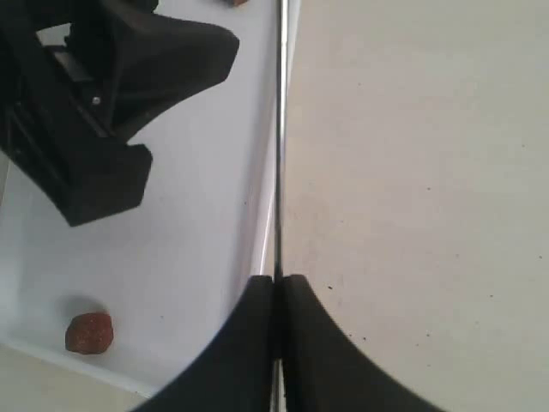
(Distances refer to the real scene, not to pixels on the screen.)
Point x=304, y=142 and point x=15, y=349 sit about 23.3 cm from each other.
Point x=197, y=282 and point x=341, y=369 sit about 16.9 cm from each other.
Point x=295, y=321 and point x=81, y=297 sit about 21.3 cm from each other.
Between point x=295, y=321 and point x=197, y=282, the one closer to the camera is point x=295, y=321.
From the lens, point x=15, y=349 is about 27.8 cm away.
